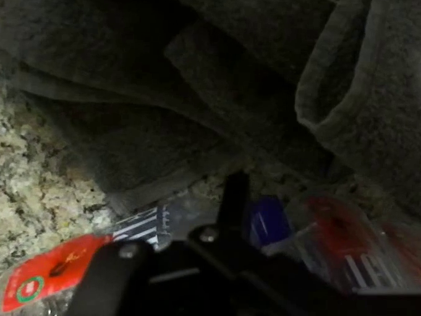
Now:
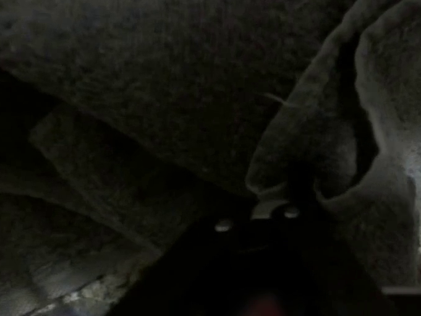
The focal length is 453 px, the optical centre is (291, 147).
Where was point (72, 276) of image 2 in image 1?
[188, 172]
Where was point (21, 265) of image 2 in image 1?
[152, 162]
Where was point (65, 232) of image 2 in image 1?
[183, 137]
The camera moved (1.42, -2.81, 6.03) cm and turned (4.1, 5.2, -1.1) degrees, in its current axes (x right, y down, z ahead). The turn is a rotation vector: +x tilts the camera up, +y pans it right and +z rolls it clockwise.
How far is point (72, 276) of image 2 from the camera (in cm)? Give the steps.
Same point in image 1: (188, 172)
Lens distortion: small
Corrected for the turn = (188, 172) rotated by (-4.1, -5.2, 1.1) degrees = (142, 203)
Parallax in y = 203 - 276 = -73 px
Pixels from centre = 203 - 147 = 56 px
Depth = (focal length * move down - pixels from centre * move ahead) / parallax = (453 * (-2.81) - 56 * 6.03) / (-73) = (-1272.93 - 337.68) / (-73) = -1610.61 / (-73) = 22.1 cm
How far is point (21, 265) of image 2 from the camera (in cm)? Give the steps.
Same point in image 1: (152, 162)
Lens distortion: small
Corrected for the turn = (152, 162) rotated by (-4.1, -5.2, 1.1) degrees = (104, 192)
Parallax in x = 104 - 21 = 83 px
Pixels from centre = 104 - 291 = -187 px
Depth = (focal length * move right - pixels from centre * move ahead) / parallax = (453 * 1.42 - (-187) * 6.03) / 83 = (643.26 - (-1127.61)) / 83 = 1770.87 / 83 = 21.3 cm
